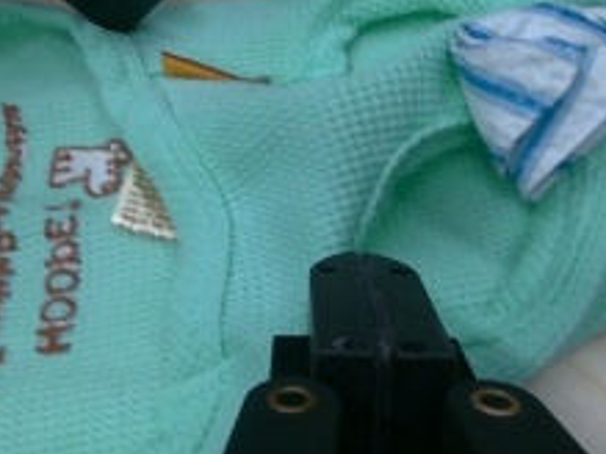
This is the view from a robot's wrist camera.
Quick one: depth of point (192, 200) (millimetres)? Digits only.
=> 137
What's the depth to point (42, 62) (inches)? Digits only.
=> 7.7
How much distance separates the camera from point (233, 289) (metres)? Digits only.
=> 0.125
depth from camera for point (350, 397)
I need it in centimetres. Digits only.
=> 7.4
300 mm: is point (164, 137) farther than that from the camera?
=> No
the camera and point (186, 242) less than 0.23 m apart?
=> Yes
